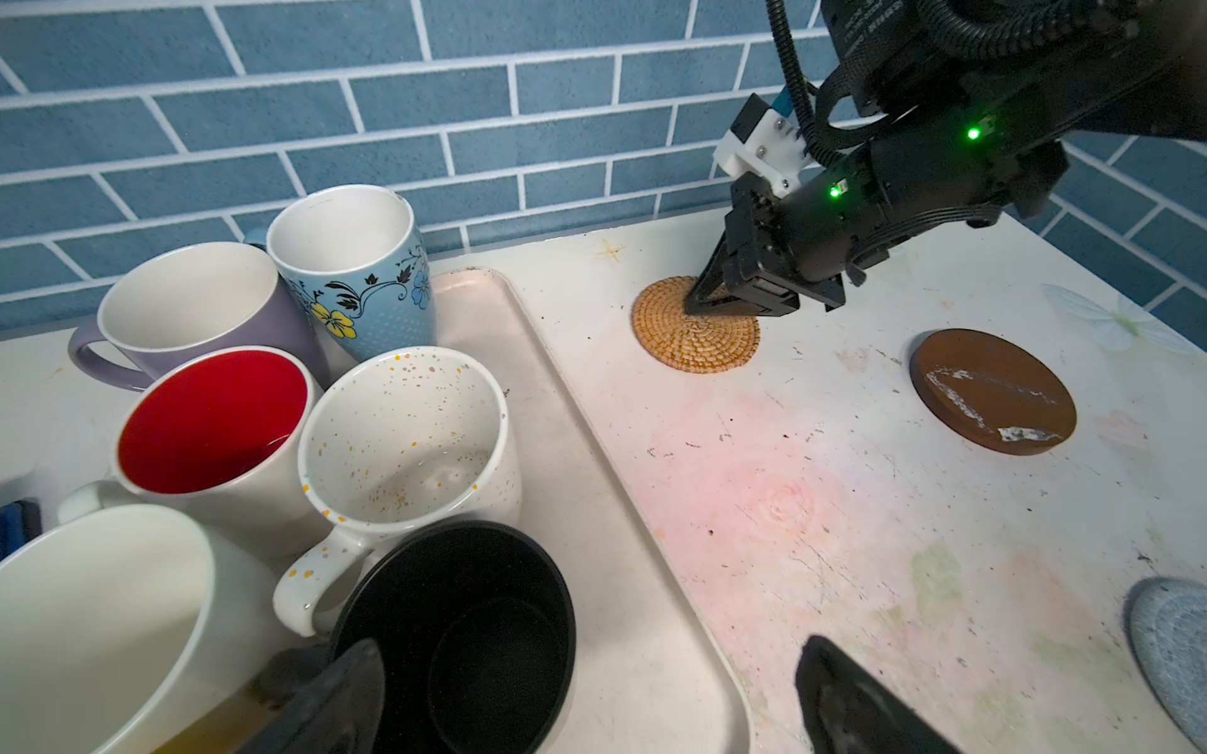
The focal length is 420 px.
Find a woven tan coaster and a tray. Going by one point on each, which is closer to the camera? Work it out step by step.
Woven tan coaster: at (686, 344), depth ~ 34.7 cm
Tray: at (589, 425), depth ~ 30.5 cm
Compare the depths: 30.5 < 34.7
Closer to the camera: tray
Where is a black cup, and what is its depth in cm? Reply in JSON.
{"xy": [457, 620], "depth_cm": 22.6}
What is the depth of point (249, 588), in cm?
16.1
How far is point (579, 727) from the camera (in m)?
0.21
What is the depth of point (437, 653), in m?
0.22
